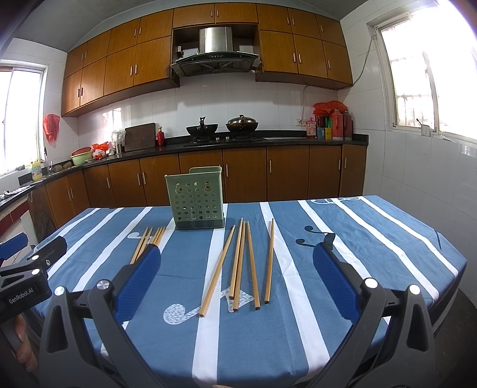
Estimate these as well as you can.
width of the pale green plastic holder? 0.127 metres.
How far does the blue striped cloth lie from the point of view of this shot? 0.161 metres.
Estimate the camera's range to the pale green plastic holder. 0.423 metres.
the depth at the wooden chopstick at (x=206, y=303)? 0.228 metres.
